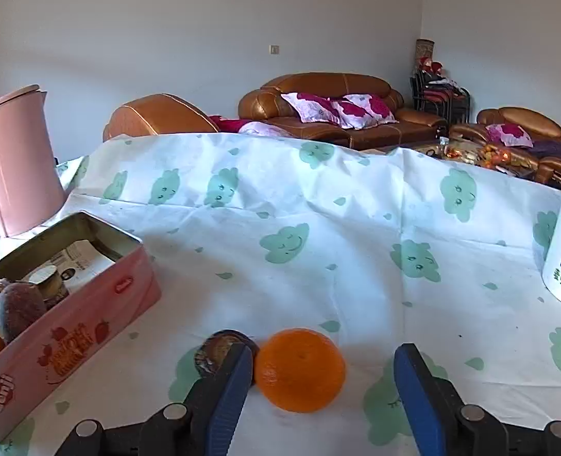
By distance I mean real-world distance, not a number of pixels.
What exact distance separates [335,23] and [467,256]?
3.463 metres

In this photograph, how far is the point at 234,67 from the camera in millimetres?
2497

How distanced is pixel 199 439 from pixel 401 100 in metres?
3.962

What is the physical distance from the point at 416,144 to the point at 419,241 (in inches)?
109.66

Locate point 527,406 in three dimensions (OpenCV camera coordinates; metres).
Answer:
(0.148, 0.104, 0.124)

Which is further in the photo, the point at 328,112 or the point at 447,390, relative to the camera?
the point at 328,112

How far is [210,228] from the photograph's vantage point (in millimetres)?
329

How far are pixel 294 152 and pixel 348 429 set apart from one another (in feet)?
1.020

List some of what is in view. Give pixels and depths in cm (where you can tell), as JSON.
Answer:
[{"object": "box", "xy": [60, 341], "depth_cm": 16.1}, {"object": "dark brown fruit", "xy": [217, 351]}]

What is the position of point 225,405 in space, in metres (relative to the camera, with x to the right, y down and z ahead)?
(-0.017, 0.049, 0.078)

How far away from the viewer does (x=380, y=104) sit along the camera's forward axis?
2891mm

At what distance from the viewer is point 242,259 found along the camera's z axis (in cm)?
27.7

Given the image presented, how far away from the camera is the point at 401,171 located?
13.12 inches

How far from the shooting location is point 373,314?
0.203 metres

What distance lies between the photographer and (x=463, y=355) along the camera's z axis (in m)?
0.167

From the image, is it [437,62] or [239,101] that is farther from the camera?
[437,62]

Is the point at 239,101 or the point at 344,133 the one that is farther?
the point at 239,101

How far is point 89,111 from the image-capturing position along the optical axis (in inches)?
75.62
